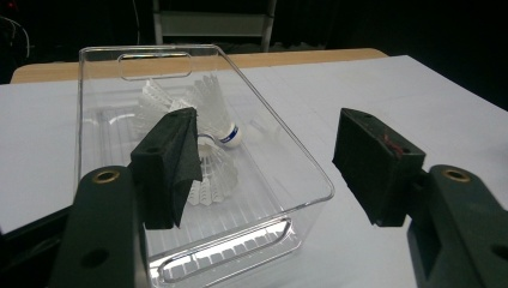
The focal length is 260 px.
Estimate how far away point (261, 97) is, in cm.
25.6
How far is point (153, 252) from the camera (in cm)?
20.4
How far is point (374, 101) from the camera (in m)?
0.455
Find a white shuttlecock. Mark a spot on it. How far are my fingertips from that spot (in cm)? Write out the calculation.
Where the fingertips would meet: at (265, 132), depth ≈ 10.8 cm
White shuttlecock: at (204, 95), depth ≈ 28.2 cm
Forward = object depth − fingertip depth = 28.2 − 10.8 = 17.4 cm
Right of the fingertips ≈ -5.9 cm
Down from the fingertips ≈ -4.8 cm
Distance = √(forward² + right² + down²) = √(17.4² + (-5.9)² + (-4.8)²) = 19.0 cm
